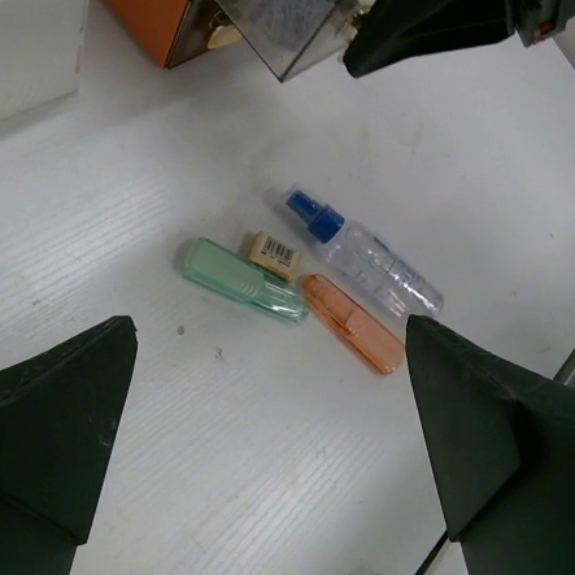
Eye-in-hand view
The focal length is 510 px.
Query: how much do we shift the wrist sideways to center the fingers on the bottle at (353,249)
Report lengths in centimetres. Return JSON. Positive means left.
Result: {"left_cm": -5.2}
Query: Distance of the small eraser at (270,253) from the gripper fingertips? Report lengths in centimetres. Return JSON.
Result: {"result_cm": 17.6}
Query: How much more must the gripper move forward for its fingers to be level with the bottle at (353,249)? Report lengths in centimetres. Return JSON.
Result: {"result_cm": 14.8}
